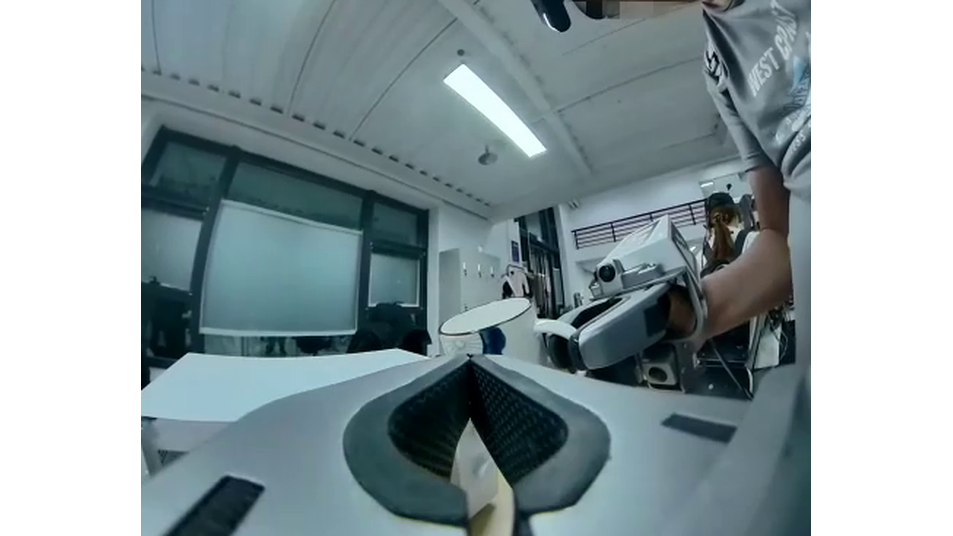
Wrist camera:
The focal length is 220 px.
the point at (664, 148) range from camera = 2.21m
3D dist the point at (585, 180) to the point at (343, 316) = 3.74m
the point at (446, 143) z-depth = 2.31m
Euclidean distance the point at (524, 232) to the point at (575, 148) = 2.91m
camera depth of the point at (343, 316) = 2.32m
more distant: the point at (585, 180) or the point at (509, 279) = The point at (509, 279)
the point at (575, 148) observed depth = 2.18m
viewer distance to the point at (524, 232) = 5.04m
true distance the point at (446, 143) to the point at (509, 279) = 2.48m
